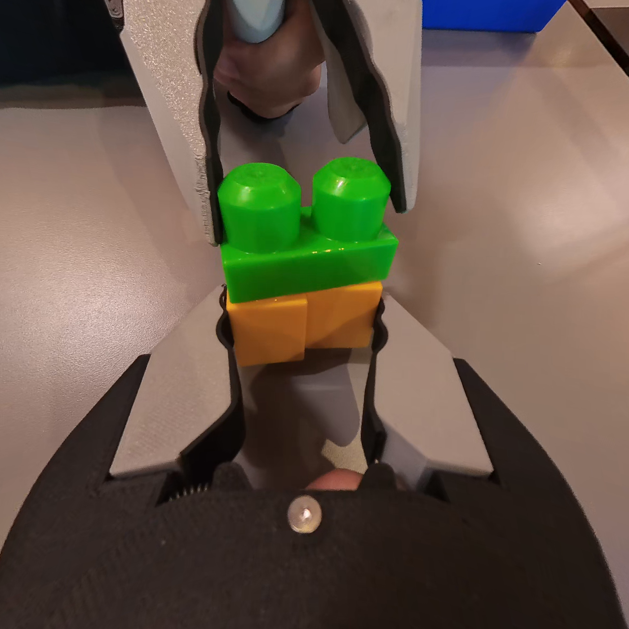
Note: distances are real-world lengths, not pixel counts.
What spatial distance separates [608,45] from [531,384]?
0.38 m

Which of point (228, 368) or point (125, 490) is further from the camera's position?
point (228, 368)

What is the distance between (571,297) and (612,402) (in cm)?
6.5

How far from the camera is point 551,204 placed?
21.8cm

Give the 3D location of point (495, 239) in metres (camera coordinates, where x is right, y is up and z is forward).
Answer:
(0.121, 0.050, 0.200)

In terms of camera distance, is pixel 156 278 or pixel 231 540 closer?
pixel 231 540

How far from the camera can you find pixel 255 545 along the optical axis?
46 millimetres

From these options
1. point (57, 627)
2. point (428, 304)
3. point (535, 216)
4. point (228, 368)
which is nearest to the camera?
point (57, 627)

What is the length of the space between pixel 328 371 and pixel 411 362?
71mm

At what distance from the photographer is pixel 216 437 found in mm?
66

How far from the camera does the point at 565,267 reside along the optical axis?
0.20 metres

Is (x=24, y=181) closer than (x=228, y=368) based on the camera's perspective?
No

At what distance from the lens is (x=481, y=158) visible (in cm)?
22.2

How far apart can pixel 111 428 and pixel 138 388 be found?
0.01 metres

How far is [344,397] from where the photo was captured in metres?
0.15

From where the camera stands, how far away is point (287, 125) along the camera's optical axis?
0.20m

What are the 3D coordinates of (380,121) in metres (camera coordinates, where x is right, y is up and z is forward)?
(0.022, 0.063, 0.097)

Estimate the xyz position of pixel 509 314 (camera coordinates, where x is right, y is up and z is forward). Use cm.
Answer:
(11.9, 0.0, 18.3)

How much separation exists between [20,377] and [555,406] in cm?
27.6

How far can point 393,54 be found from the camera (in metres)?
0.09

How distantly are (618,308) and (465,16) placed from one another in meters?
0.27

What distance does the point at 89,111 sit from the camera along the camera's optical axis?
18.0 cm

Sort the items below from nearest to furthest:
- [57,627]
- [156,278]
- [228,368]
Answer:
[57,627] → [228,368] → [156,278]
